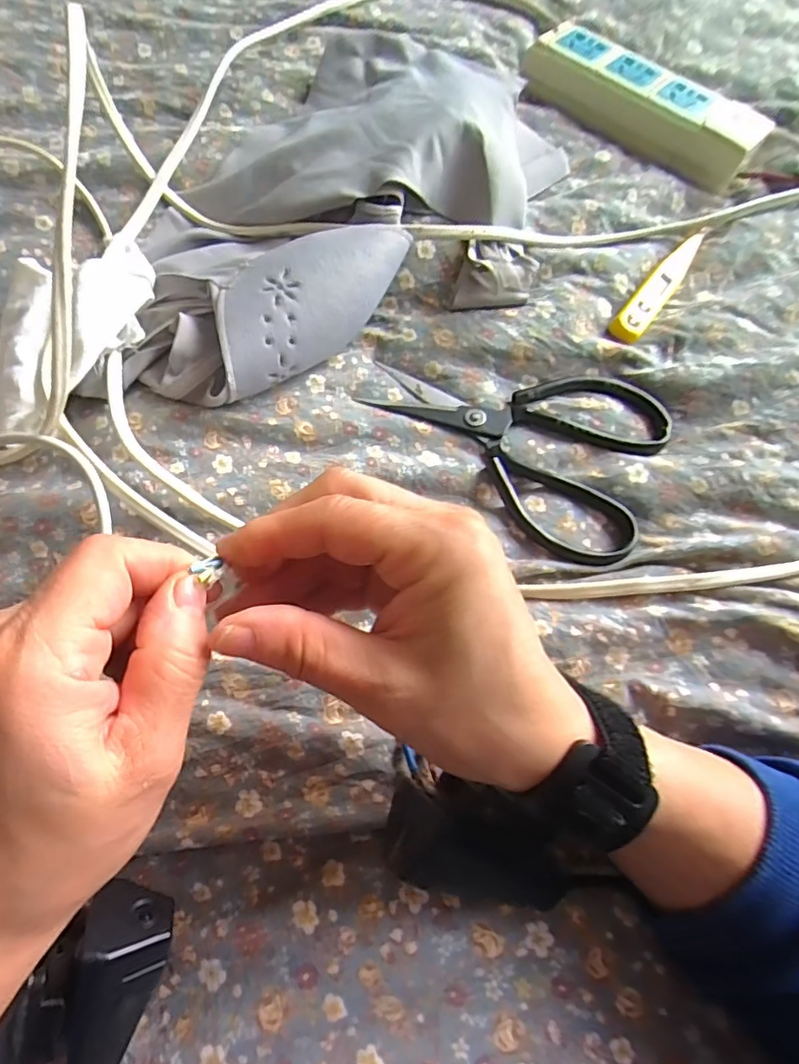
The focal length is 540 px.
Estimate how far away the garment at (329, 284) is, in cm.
34.1
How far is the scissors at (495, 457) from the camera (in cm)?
32.1
